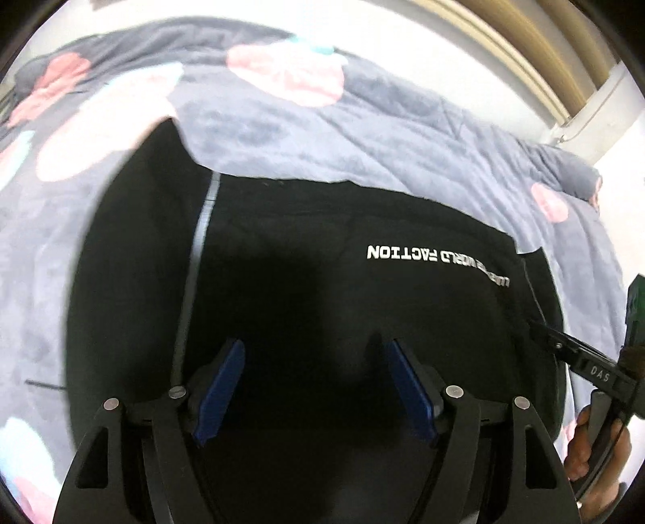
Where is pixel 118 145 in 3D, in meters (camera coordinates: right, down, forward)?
(-0.219, -0.130, 0.181)

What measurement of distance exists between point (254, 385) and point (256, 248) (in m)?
0.078

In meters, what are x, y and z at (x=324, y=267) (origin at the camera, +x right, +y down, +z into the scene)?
(0.001, 0.003, 0.142)

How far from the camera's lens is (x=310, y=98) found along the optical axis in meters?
0.313

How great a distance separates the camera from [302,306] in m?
0.130

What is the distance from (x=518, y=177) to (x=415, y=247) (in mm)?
539

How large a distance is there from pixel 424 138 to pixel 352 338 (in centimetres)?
40.6

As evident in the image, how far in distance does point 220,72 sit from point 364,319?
0.400 metres

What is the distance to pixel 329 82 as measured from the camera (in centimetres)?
34.3

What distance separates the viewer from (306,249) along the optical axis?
0.481 ft

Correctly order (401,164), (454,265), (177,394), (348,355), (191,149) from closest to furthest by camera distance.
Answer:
(177,394) → (348,355) → (454,265) → (191,149) → (401,164)

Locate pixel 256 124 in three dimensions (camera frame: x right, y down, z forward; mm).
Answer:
(-75, -162, 254)

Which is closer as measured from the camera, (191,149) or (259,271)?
(259,271)

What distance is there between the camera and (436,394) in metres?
0.066

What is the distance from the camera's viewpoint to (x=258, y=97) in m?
0.276

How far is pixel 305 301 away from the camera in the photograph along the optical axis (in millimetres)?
132

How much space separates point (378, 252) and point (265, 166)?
14.8cm

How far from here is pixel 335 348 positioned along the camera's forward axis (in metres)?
0.119

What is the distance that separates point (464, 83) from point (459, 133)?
0.198m

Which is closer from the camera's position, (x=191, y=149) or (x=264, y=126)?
(x=191, y=149)

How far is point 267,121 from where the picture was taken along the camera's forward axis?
262 millimetres

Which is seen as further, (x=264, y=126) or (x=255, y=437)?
(x=264, y=126)

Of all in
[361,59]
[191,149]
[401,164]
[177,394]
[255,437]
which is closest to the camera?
[177,394]
